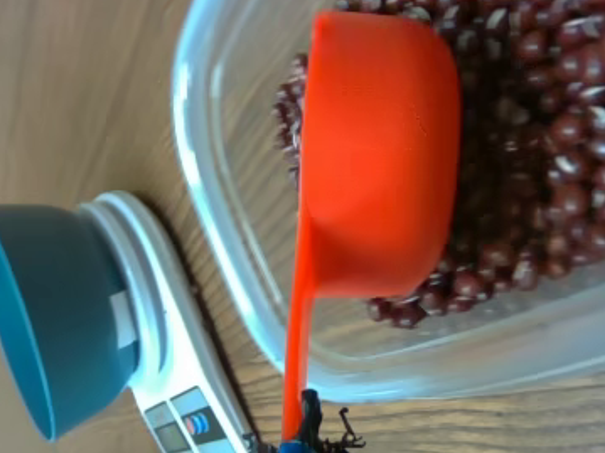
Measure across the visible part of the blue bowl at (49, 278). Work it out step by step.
Real span ~ 13.7 cm
Edge pixels: (26, 206), (94, 412)
Span in pixels = sqrt((94 - 26)**2 + (412 - 206)**2) = 217 px
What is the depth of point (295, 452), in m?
0.083
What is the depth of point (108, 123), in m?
0.417
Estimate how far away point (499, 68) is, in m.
0.121
